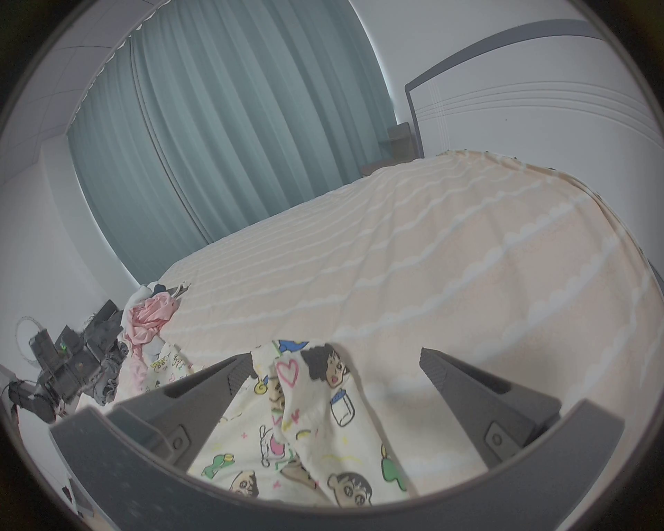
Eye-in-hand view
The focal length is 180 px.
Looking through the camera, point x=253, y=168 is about 111.1 cm away.
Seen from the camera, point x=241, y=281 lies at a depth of 46.6 cm.
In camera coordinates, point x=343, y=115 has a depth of 100.8 cm.
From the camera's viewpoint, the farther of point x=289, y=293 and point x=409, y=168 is point x=409, y=168.
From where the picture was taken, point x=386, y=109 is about 96.6 cm away.
